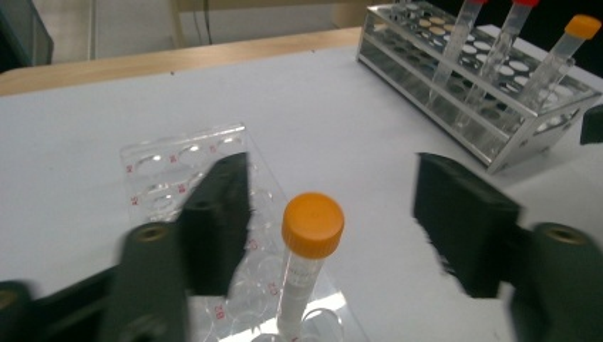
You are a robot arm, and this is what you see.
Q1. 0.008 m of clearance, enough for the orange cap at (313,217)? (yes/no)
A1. no

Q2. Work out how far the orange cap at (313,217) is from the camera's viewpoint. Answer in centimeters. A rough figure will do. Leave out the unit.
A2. 10

